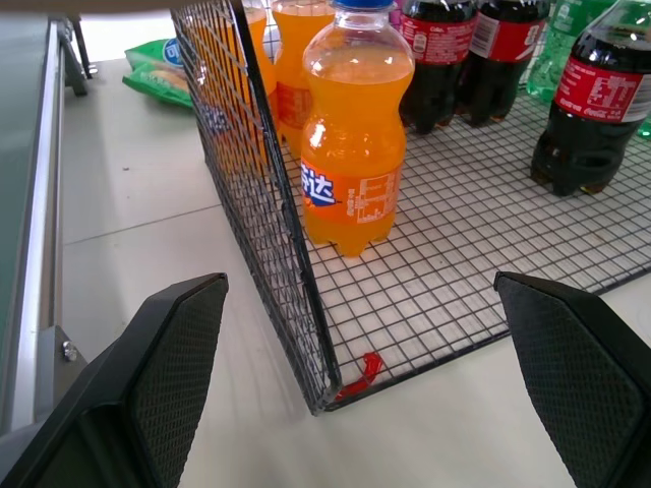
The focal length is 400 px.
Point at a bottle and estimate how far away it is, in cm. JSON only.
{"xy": [358, 61], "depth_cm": 19.3}
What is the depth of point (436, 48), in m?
0.324
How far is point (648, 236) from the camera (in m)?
0.286
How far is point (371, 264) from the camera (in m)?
0.270
